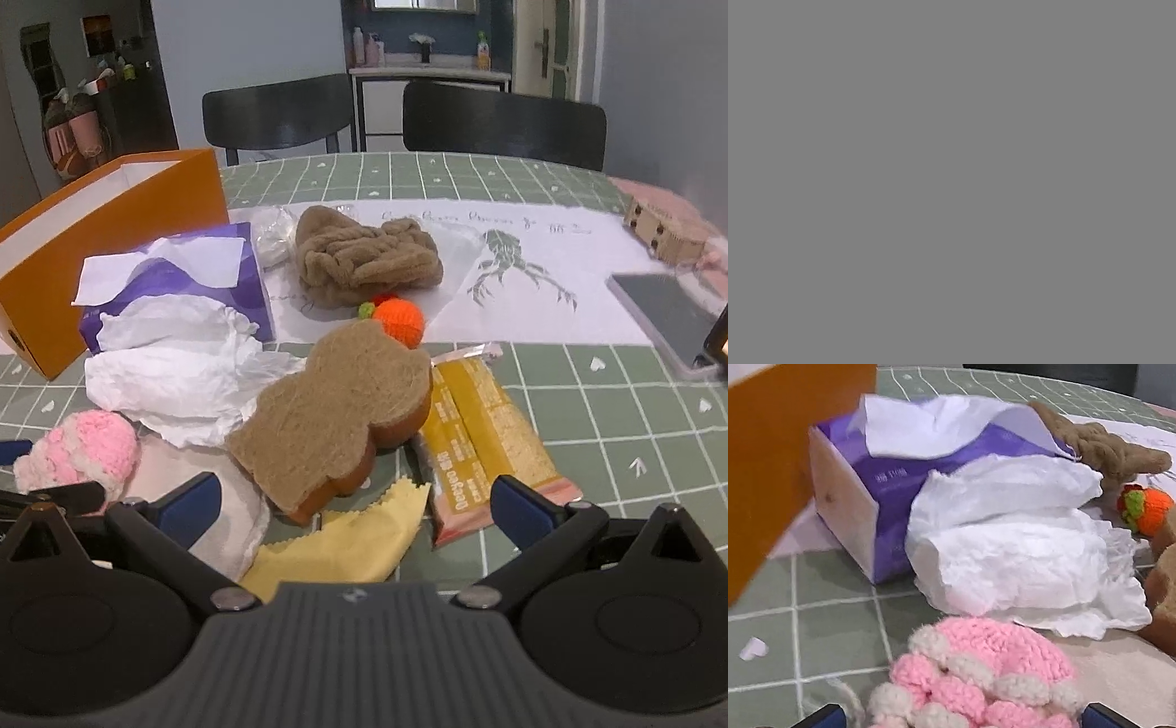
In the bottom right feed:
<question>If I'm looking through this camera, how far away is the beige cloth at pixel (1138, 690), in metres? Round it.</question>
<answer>Around 0.18m</answer>
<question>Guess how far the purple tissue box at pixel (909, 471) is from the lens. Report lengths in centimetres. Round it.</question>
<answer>Around 19cm</answer>
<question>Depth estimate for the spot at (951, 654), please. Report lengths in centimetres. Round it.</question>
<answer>Around 15cm</answer>
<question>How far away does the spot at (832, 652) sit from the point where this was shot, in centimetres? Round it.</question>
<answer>Around 19cm</answer>
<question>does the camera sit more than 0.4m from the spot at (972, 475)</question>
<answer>No</answer>
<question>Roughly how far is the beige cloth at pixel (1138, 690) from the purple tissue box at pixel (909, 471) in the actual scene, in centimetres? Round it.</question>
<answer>Around 16cm</answer>
